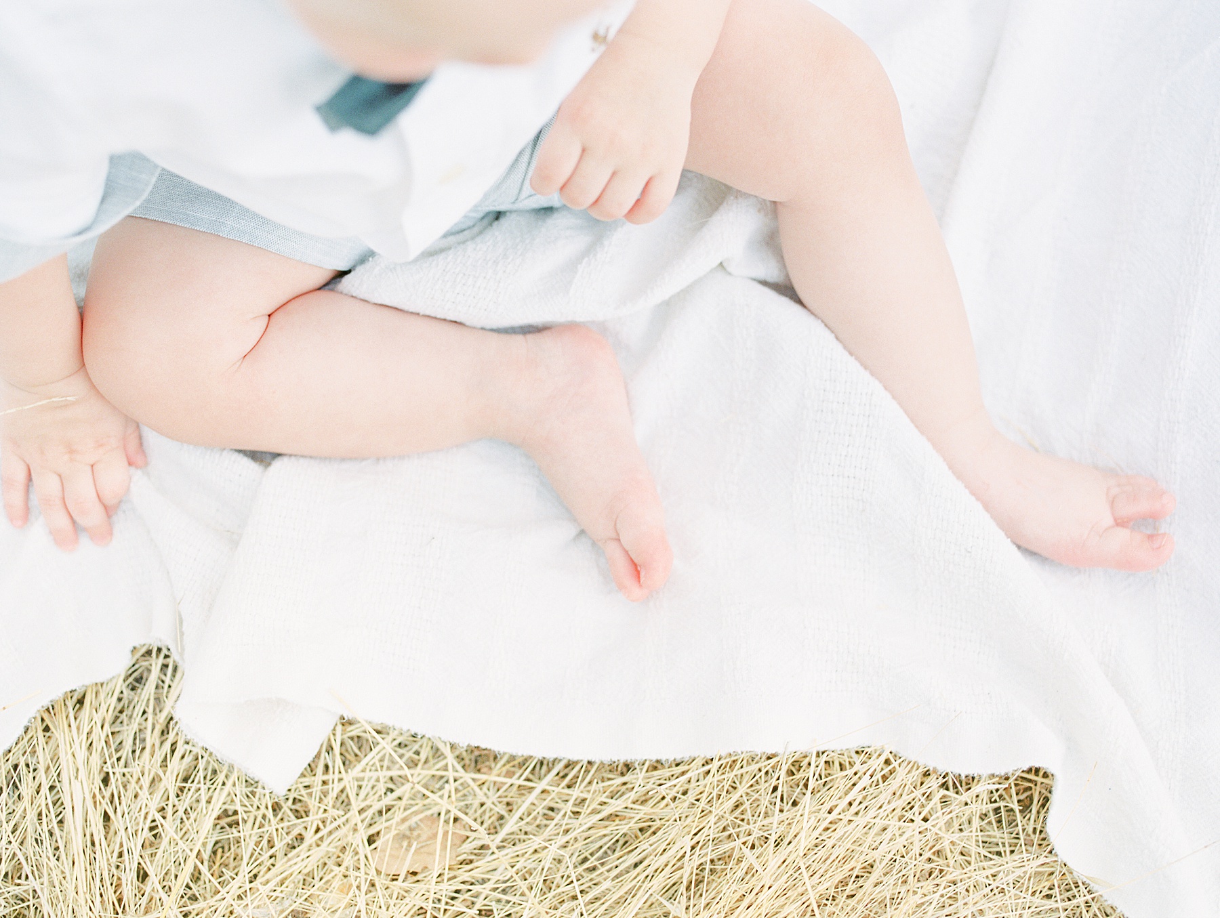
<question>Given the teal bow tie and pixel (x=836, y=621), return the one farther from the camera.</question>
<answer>pixel (x=836, y=621)</answer>
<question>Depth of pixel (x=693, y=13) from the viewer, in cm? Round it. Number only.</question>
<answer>76</answer>
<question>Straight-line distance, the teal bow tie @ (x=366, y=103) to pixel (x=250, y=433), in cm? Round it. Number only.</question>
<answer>34</answer>
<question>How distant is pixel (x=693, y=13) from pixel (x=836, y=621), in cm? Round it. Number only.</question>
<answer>39</answer>
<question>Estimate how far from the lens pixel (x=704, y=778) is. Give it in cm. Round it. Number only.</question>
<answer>92</answer>
